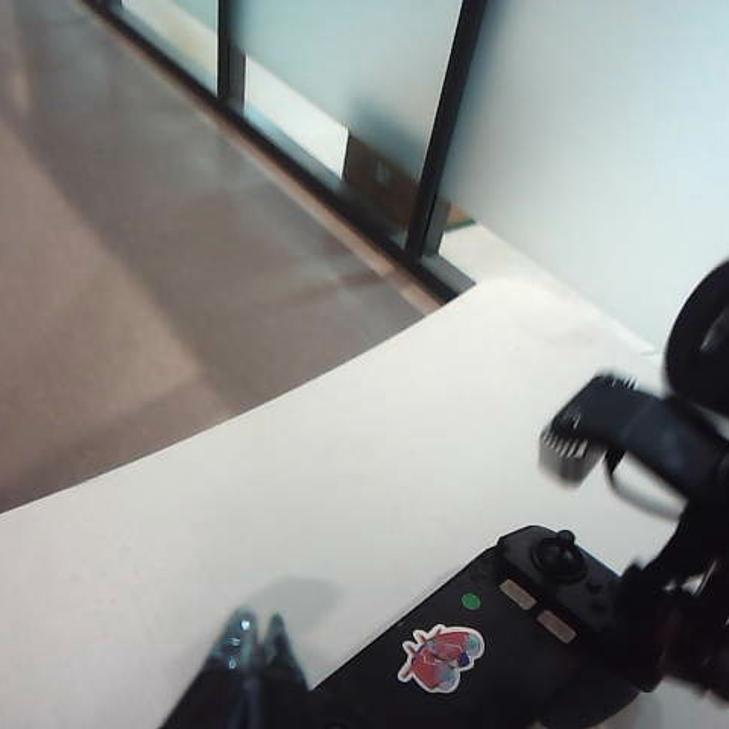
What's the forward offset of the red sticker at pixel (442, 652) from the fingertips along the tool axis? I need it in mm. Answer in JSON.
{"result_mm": 179}
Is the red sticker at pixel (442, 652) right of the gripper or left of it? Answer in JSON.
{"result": "right"}
